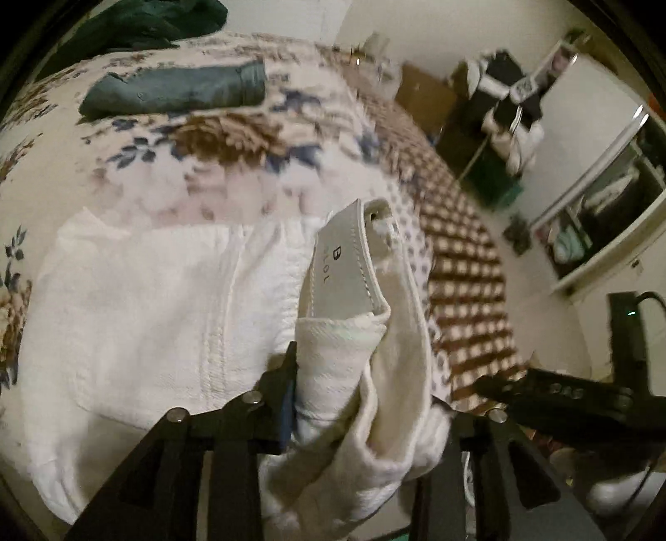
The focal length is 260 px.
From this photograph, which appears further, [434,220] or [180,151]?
[434,220]

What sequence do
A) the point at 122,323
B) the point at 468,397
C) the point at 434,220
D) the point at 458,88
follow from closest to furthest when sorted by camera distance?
the point at 122,323, the point at 468,397, the point at 434,220, the point at 458,88

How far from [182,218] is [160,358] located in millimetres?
139

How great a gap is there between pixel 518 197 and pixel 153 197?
2.998 meters

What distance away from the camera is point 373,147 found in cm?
37.8

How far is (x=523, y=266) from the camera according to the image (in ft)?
5.791

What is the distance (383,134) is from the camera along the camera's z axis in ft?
1.392

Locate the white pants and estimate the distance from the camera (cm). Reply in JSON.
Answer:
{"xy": [146, 316], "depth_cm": 14.0}

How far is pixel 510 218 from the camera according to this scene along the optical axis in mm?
2152

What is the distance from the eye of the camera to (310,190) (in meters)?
0.278

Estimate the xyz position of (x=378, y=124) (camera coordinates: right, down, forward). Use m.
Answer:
(0.090, -0.328, 0.445)

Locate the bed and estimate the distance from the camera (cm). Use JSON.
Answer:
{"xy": [233, 175], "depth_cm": 24.9}

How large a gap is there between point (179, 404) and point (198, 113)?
37.4cm

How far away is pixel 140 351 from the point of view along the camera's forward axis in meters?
0.128

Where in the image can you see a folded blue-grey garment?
[175,90]

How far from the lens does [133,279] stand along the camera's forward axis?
14.5cm

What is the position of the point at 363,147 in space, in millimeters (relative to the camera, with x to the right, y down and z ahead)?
(45, -221, 368)

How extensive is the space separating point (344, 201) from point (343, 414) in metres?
0.252

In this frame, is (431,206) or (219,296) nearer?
(219,296)

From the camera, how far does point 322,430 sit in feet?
0.274
